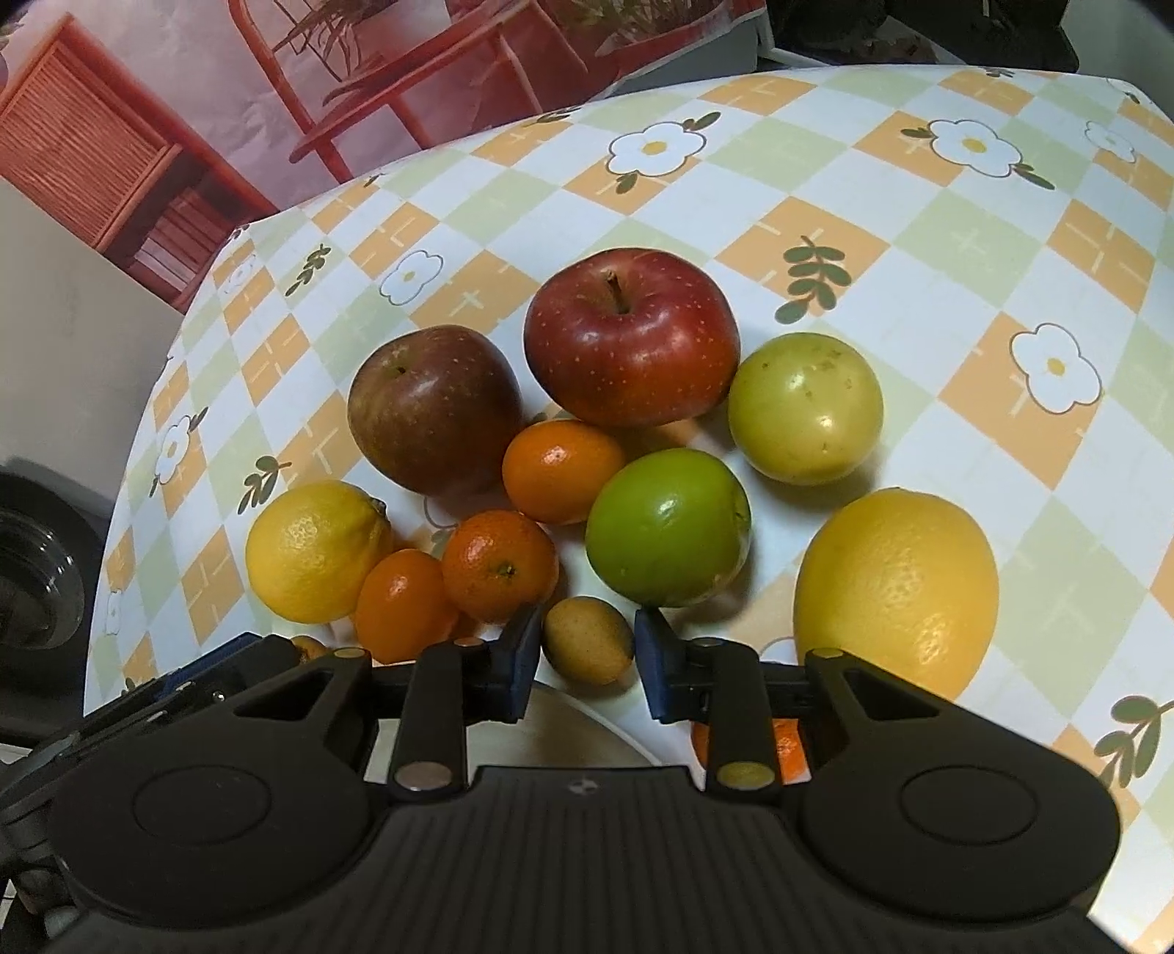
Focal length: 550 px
With zero at the image's left edge, would a horizontal ruler reading at the darker apple located at (434, 409) exceed one at the red apple located at (629, 336)?
=> no
For someone standing opposite the camera and facing it, is the darker apple located at (434, 409) to their left or right of the red apple located at (629, 336)?
=> right
If you rotated this photo by 180 degrees, would the red apple located at (629, 336) be the higher of the two, compared with the green fruit located at (670, 521)?
=> no
